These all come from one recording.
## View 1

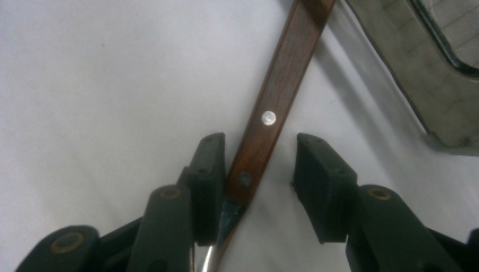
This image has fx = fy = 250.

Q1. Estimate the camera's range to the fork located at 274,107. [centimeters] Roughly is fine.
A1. Roughly 10 centimetres.

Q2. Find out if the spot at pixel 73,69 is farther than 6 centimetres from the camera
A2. yes

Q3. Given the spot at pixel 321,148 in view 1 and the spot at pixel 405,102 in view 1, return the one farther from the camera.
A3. Probably the spot at pixel 405,102 in view 1.

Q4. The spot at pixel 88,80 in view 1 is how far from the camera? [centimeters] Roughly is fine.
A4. Maybe 11 centimetres.

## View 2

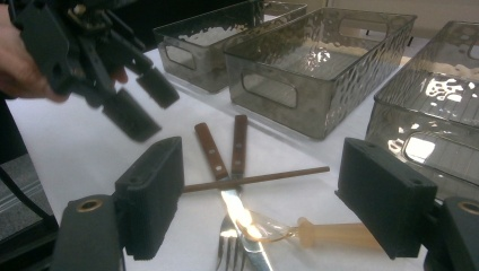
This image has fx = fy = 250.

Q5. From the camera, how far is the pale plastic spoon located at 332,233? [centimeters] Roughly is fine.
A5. Its depth is about 18 centimetres.

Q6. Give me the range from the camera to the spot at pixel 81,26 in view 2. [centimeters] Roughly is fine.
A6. It's about 18 centimetres away.

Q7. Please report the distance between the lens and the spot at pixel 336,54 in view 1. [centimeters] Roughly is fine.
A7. 11 centimetres.

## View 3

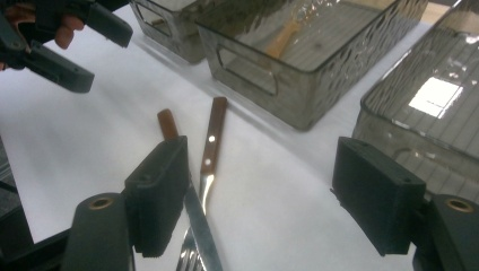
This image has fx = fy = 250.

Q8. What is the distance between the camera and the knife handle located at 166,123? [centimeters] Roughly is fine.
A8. It's about 27 centimetres away.

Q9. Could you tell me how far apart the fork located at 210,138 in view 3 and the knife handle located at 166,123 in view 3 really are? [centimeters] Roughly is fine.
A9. approx 6 centimetres

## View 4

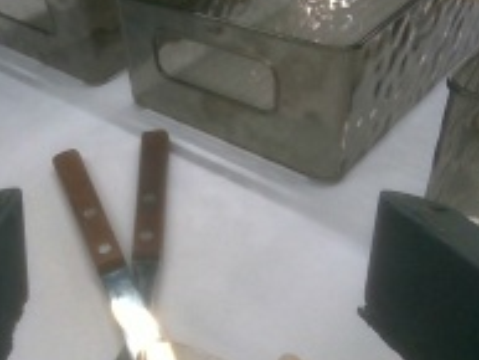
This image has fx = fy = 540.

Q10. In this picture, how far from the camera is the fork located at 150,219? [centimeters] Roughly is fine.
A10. About 26 centimetres.

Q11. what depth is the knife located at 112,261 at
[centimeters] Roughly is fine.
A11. The knife located at 112,261 sits about 23 centimetres away.

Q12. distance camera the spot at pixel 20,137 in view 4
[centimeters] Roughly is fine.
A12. Its depth is about 33 centimetres.

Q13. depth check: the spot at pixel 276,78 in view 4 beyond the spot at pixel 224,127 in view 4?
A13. no

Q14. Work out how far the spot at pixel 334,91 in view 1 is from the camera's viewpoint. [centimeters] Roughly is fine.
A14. I'd say 11 centimetres.

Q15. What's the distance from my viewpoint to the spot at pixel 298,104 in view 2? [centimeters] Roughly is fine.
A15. Estimated at 27 centimetres.

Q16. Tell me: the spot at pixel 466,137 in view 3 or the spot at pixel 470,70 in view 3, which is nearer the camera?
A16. Closer: the spot at pixel 466,137 in view 3

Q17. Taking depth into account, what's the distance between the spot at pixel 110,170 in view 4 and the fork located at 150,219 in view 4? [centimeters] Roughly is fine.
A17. About 6 centimetres apart.

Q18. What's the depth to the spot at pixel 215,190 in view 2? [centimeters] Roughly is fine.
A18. The depth is 24 centimetres.

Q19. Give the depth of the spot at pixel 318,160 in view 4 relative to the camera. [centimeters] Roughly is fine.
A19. Estimated at 28 centimetres.

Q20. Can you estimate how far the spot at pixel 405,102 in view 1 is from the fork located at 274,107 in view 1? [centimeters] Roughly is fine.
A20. About 6 centimetres.

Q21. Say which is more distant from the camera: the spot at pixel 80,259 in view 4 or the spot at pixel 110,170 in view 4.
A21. It would be the spot at pixel 110,170 in view 4.

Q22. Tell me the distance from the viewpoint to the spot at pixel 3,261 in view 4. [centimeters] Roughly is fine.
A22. 8 centimetres from the camera.

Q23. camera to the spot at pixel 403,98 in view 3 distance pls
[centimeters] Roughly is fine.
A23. Approximately 25 centimetres.

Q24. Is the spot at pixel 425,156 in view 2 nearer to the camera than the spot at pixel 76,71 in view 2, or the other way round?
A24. The spot at pixel 76,71 in view 2.

